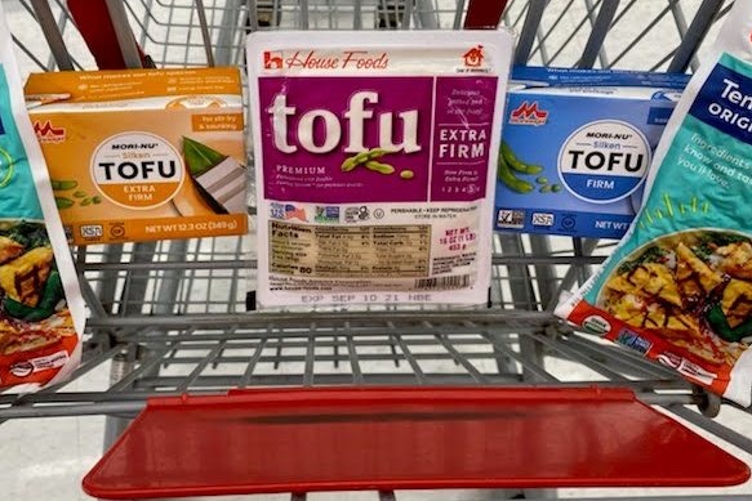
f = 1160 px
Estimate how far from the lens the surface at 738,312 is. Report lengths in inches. 22.7 in
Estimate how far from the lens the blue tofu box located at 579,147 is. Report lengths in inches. 23.4 in
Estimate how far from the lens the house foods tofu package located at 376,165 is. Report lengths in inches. 22.7 in
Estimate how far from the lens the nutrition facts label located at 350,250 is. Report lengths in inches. 23.5 in
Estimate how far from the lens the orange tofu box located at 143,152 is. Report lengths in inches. 23.0 in
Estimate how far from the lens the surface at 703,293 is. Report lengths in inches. 22.8 in
